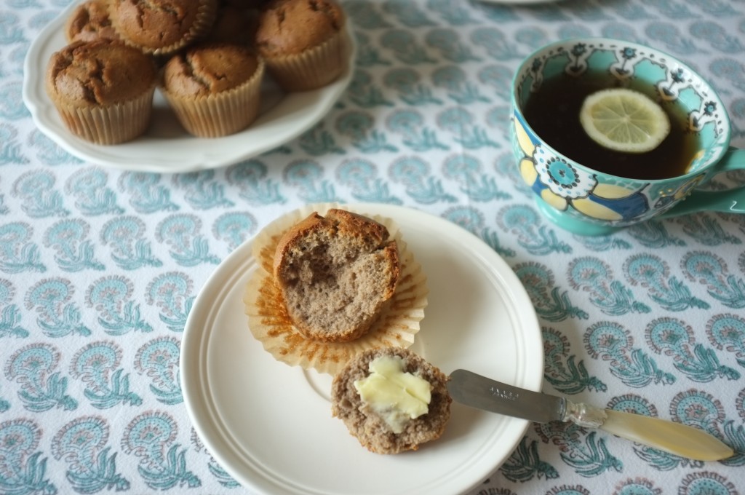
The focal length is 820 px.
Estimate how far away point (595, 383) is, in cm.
44.7
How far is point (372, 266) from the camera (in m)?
0.451
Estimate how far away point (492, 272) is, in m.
0.469
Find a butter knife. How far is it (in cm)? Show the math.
Pixel: (584, 416)
Opposite edges: (447, 383), (734, 453)
Size in pixels = √((734 − 447)² + (453 − 383)²) = 295 px
Actual size ≈ 15.0 cm
Depth = focal length × actual size / size in pixels = 820 × 15.0 / 295 = 41.7 cm
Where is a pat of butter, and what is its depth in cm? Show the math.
Pixel: (394, 392)
Opposite edges: (369, 367), (420, 415)
Size in pixels = √((420 − 369)² + (415 − 367)²) = 70 px
Actual size ≈ 3.5 cm
Depth = focal length × actual size / size in pixels = 820 × 3.5 / 70 = 41.0 cm
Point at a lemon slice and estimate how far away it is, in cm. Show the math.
Pixel: (624, 120)
Opposite edges: (580, 110), (669, 132)
Size in pixels = √((669 − 580)² + (132 − 110)²) = 92 px
Actual size ≈ 5.4 cm
Depth = focal length × actual size / size in pixels = 820 × 5.4 / 92 = 48.1 cm
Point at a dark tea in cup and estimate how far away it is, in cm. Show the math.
Pixel: (592, 154)
Opposite edges: (527, 100), (689, 163)
Size in pixels = √((689 − 527)² + (163 − 100)²) = 174 px
Actual size ≈ 10.2 cm
Depth = focal length × actual size / size in pixels = 820 × 10.2 / 174 = 48.1 cm
